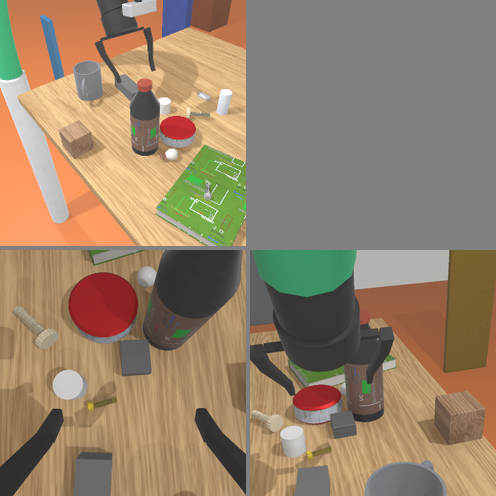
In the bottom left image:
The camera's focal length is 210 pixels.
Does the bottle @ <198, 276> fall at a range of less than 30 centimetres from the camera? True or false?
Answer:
true
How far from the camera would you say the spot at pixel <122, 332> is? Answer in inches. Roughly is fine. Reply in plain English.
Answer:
The spot at pixel <122, 332> lies at roughly 10 inches from the camera.
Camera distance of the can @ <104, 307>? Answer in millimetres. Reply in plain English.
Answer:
In camera coordinates, the can @ <104, 307> has a depth of 250 millimetres.
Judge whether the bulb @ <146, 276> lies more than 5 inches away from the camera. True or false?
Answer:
true
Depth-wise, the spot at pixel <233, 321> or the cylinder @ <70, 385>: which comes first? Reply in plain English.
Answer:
Measured from the camera, the closer of the spot at pixel <233, 321> and the cylinder @ <70, 385> is the cylinder @ <70, 385>.
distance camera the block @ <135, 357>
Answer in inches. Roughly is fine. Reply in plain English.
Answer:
The depth of the block @ <135, 357> is 10 inches.
